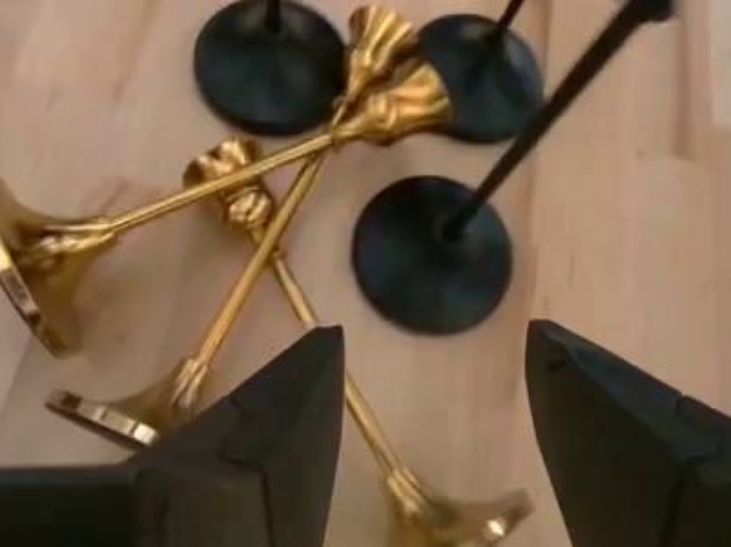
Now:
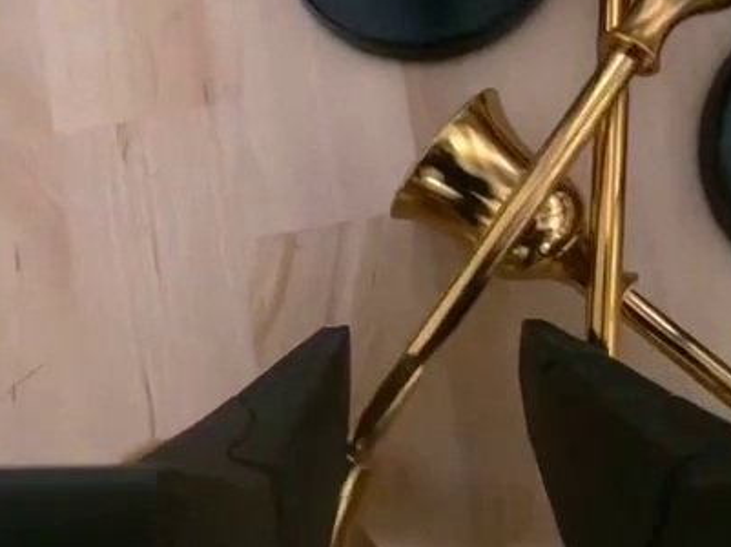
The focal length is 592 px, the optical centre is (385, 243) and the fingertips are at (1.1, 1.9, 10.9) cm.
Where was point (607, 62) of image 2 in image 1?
[319, 136]
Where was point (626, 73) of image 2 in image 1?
[325, 144]
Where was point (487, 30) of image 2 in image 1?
[279, 127]
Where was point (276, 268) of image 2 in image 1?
[107, 196]
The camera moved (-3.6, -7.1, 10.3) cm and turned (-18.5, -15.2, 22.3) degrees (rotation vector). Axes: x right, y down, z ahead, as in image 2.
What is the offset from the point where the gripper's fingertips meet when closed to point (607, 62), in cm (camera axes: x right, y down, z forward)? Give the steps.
Same point in image 1: (319, 136)
Lens distortion: small
Corrected for the turn = (319, 136) rotated by (18.5, 15.2, -22.3) degrees = (396, -70)
Disparity in x = 396 - 607 = -211 px
Pixels from centre = 396 - 385 = 11 px
Depth = (focal length · move right - pixels from centre · move ahead) / disparity = (592 · (-3.6) - 11 · 10.3) / (-211) = (-2131.2 - 113.3) / (-211) = -2244.5 / (-211) = 10.6 cm
Right of the camera = (x - centre x) · depth / focal length = (607 - 385) · 10.6 / 592 = 4.0 cm
Down from the camera = (y - centre y) · depth / focal length = (62 - 243) · 10.6 / 592 = -3.2 cm
From the fingertips = (right, down, depth) - fingertips = (4.0, -3.2, 10.6) - (1.1, 1.9, 10.9) = (2.9, -5.1, -0.3) cm
Is that point where the fingertips would close? no
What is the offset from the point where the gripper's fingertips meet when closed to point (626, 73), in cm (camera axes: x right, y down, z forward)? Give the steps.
Same point in image 1: (325, 144)
Lens distortion: small
Corrected for the turn = (325, 144) rotated by (18.5, 15.2, -22.3) degrees = (405, -64)
Disparity in x = 405 - 626 = -221 px
Pixels from centre = 405 - 385 = 20 px
Depth = (focal length · move right - pixels from centre · move ahead) / disparity = (592 · (-3.6) - 20 · 10.3) / (-221) = (-2131.2 - 206) / (-221) = -2337.2 / (-221) = 10.6 cm
Right of the camera = (x - centre x) · depth / focal length = (626 - 385) · 10.6 / 592 = 4.3 cm
Down from the camera = (y - centre y) · depth / focal length = (73 - 243) · 10.6 / 592 = -3.0 cm
From the fingertips = (right, down, depth) - fingertips = (4.3, -3.0, 10.6) - (1.1, 1.9, 10.9) = (3.2, -4.9, -0.3) cm
Is that point where the fingertips would close? no
